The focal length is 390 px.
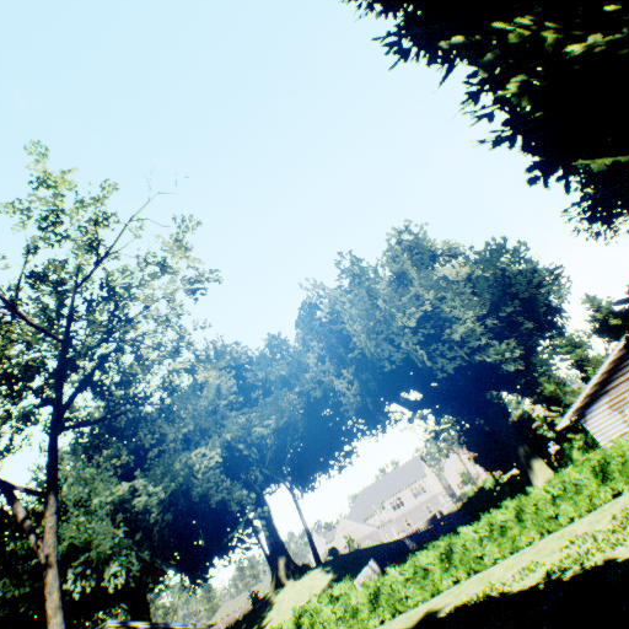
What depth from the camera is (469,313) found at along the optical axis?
2769 centimetres

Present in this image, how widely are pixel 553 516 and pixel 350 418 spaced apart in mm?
17299

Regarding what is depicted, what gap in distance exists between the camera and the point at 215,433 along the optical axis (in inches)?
1617

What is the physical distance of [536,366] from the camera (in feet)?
130

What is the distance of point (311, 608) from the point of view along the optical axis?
28908mm

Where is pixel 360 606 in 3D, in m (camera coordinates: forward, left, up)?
(21.23, -2.42, -15.44)

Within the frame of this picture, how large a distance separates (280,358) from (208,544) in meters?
27.6

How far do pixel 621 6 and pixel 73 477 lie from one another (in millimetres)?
46136

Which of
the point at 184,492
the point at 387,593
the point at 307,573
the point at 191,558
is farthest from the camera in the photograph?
the point at 307,573

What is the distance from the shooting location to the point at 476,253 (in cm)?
3228

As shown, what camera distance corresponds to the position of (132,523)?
3383cm

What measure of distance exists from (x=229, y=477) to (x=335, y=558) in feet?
64.4

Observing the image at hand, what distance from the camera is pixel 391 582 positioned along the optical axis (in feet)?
69.0

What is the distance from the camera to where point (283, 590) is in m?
44.0

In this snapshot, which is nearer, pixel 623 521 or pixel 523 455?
pixel 623 521

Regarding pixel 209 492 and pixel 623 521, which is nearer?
pixel 623 521

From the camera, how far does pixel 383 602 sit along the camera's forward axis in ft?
68.2

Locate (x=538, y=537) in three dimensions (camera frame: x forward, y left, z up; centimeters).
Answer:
(1906, -1060, -1054)

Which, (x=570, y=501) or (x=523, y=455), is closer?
(x=570, y=501)

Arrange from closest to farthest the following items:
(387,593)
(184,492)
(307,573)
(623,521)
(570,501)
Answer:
(623,521), (570,501), (387,593), (184,492), (307,573)

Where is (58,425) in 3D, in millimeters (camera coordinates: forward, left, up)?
(16543, 10852, -4697)

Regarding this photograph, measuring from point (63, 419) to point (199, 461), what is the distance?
68.1ft

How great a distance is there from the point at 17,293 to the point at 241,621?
4938cm
